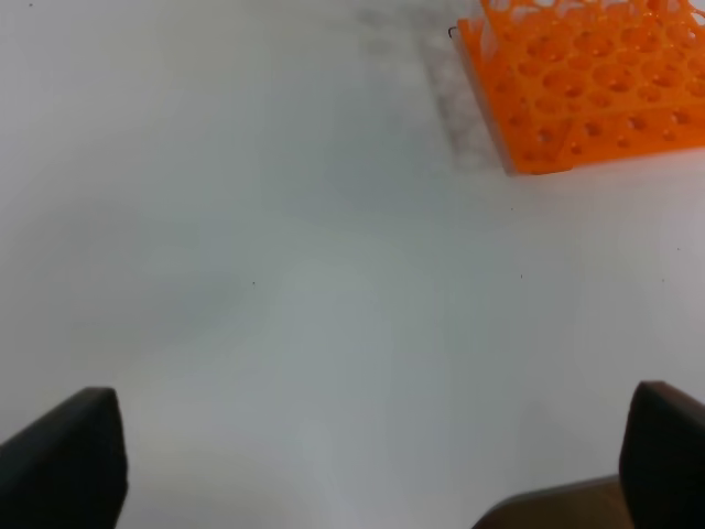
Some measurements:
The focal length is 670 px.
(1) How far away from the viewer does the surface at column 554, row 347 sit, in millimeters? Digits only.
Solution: 393
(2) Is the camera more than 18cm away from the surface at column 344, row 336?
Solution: Yep.
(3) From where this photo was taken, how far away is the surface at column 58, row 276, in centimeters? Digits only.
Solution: 41.0
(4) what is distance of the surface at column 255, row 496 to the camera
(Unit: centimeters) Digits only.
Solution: 34.0
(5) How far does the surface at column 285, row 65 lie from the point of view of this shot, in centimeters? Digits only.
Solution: 53.8
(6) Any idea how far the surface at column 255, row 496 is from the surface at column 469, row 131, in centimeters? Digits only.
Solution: 29.6
